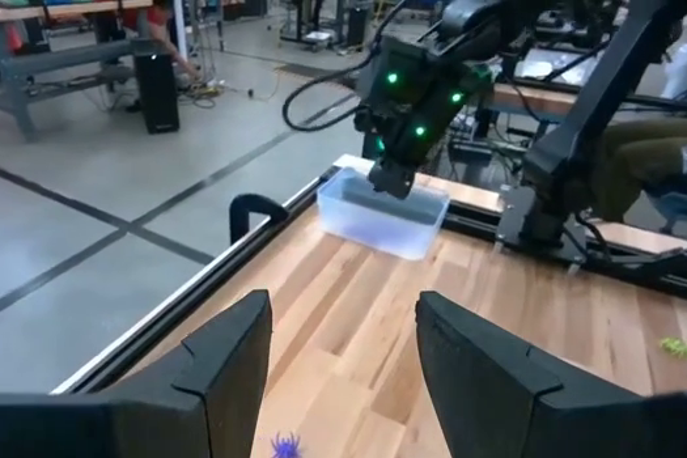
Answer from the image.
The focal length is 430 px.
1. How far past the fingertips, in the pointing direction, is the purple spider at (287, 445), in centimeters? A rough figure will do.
20
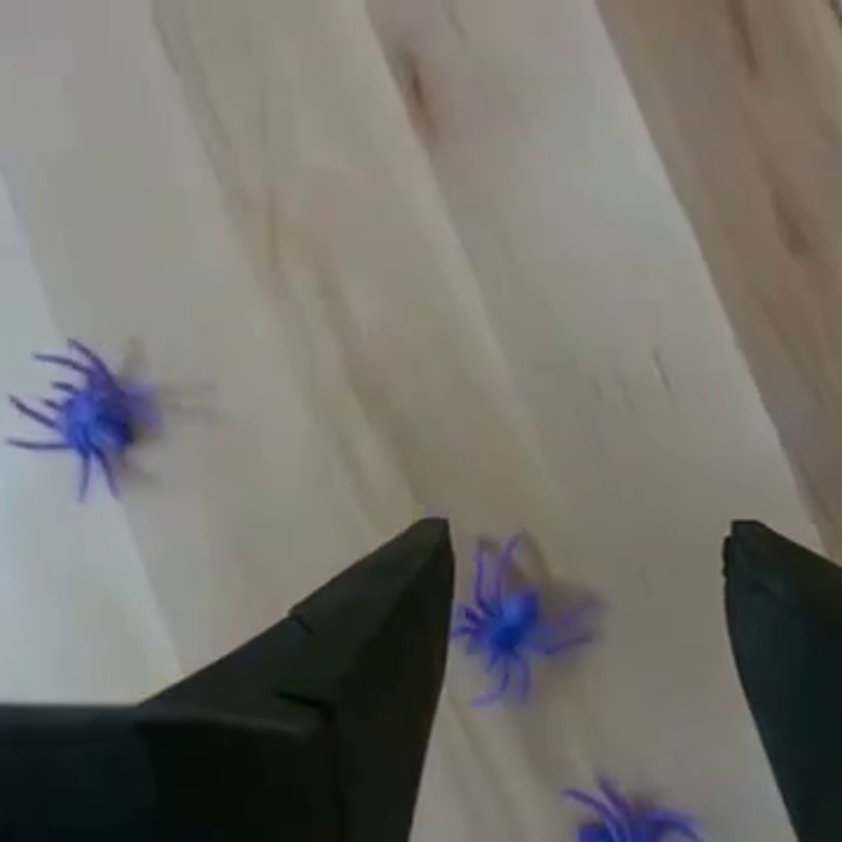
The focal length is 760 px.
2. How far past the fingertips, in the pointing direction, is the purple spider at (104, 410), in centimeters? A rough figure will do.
6
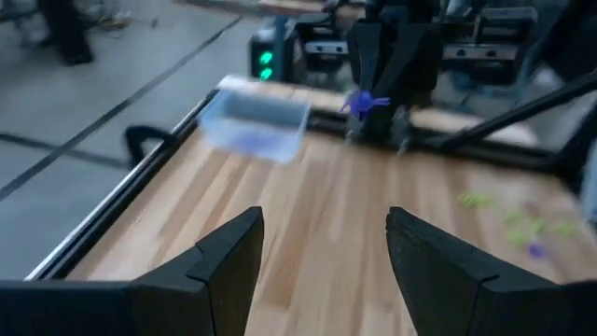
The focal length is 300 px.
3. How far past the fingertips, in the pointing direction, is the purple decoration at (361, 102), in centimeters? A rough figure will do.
13
